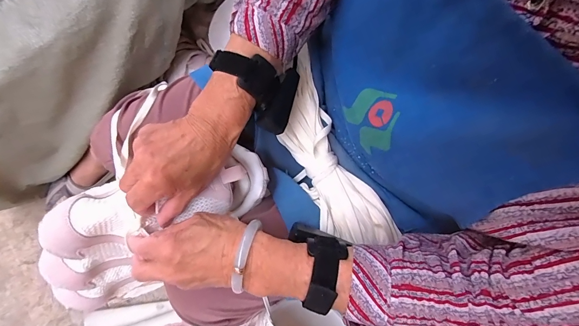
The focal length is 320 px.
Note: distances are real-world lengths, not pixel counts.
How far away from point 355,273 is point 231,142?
0.165 metres

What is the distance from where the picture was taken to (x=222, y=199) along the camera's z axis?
13.79 inches

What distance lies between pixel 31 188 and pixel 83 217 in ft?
1.699

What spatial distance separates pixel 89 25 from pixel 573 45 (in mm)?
598

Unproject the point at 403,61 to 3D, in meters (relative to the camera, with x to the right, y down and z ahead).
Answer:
(0.093, -0.083, 0.260)

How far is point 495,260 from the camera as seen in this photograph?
0.243m

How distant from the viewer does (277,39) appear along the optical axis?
0.298 meters

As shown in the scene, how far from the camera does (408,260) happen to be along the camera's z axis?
0.896 ft

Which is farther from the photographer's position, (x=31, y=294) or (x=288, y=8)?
(x=31, y=294)

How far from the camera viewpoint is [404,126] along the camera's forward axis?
0.875 feet

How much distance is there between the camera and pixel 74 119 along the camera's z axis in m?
0.596

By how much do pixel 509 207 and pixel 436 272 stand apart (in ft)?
0.246

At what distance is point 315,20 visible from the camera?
12.23 inches

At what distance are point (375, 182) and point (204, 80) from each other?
9.55 inches

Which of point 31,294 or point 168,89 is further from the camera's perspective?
point 31,294

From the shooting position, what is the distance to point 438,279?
0.253 m

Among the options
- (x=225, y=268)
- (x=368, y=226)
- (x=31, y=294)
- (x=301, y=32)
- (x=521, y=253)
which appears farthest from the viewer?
(x=31, y=294)

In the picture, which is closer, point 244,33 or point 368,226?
point 244,33

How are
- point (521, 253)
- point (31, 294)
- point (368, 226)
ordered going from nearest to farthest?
point (521, 253) < point (368, 226) < point (31, 294)

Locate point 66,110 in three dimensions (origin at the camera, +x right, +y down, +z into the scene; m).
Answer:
(-0.414, -0.098, 0.590)

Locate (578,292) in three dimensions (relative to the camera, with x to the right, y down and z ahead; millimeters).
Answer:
(172, 77, 190)

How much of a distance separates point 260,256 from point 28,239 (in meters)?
0.732

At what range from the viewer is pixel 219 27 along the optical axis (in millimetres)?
677
